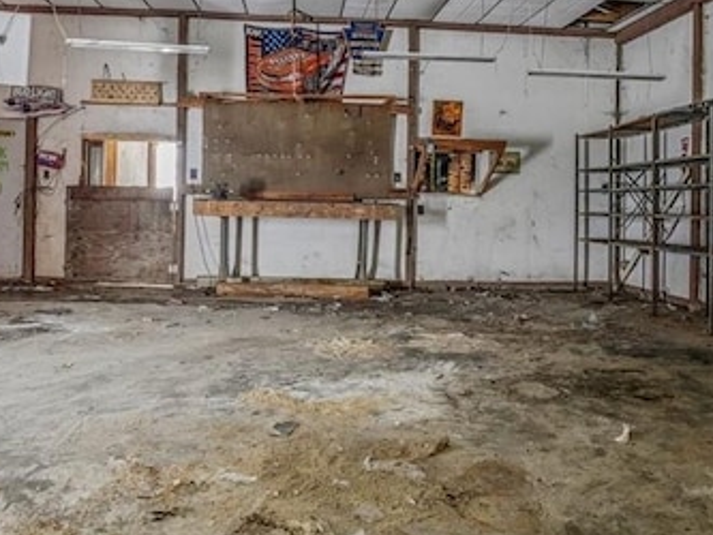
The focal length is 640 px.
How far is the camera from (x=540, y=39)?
8024 mm

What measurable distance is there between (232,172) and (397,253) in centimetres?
226

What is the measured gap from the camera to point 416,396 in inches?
137

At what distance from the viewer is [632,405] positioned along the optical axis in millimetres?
3402

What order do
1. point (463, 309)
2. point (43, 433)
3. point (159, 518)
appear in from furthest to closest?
point (463, 309)
point (43, 433)
point (159, 518)

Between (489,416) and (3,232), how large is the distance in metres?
6.73

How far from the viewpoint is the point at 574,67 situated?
809 centimetres

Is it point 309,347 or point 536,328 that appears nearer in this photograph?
point 309,347

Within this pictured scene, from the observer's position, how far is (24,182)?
7570 millimetres

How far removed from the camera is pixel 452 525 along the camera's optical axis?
2.15 meters

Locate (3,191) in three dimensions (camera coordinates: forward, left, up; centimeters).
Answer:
(760, 427, 93)

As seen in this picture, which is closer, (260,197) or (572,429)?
(572,429)

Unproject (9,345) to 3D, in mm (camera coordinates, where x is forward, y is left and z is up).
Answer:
(4520, 2435, -533)

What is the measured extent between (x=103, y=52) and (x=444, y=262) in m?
4.91

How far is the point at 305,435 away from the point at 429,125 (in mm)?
5748

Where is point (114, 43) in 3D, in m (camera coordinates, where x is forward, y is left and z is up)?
(5.37, 2.11, 1.95)

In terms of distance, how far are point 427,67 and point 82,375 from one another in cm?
570

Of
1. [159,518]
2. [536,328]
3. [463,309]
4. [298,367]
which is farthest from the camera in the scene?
[463,309]

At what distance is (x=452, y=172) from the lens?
7915 mm

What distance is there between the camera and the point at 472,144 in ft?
24.3

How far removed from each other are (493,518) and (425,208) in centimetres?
601

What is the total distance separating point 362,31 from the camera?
7655mm

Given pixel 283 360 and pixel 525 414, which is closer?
pixel 525 414
